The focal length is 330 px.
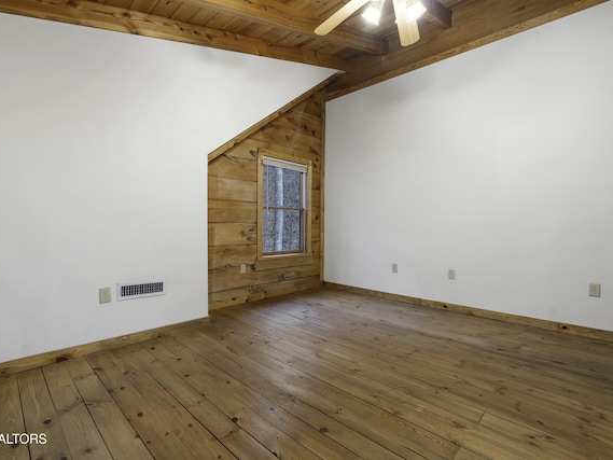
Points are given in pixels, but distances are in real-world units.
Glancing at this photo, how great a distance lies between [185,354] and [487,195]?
3.19 meters

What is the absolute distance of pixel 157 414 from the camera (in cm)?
169

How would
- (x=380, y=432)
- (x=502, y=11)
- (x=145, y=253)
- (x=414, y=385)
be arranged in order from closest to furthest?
1. (x=380, y=432)
2. (x=414, y=385)
3. (x=145, y=253)
4. (x=502, y=11)

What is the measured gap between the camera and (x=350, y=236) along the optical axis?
4574mm

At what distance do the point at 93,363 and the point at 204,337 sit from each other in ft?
2.67

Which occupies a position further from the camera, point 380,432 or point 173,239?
point 173,239

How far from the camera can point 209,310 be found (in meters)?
3.56

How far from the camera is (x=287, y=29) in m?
3.18

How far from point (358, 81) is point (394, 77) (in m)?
0.56

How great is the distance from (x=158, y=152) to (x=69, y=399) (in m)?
1.92

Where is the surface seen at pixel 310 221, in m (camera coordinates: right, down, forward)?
(0.05, -0.12, 4.73)

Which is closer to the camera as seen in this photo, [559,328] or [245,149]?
[559,328]

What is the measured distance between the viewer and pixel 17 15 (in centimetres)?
214

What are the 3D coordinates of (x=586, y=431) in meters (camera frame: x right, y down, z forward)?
(1.33, 0.96, 1.62)

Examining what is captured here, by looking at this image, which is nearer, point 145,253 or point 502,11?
point 145,253

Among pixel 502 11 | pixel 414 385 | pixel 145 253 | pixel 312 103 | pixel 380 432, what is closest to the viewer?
pixel 380 432

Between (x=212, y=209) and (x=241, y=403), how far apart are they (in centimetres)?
222

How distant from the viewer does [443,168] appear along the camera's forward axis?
3729 mm

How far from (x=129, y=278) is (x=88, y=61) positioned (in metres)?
1.69

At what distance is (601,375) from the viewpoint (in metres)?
2.22

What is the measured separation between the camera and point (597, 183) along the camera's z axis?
2864 millimetres

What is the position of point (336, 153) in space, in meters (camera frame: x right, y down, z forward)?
(0.43, -1.10, 4.75)

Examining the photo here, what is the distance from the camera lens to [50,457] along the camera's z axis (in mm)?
1367
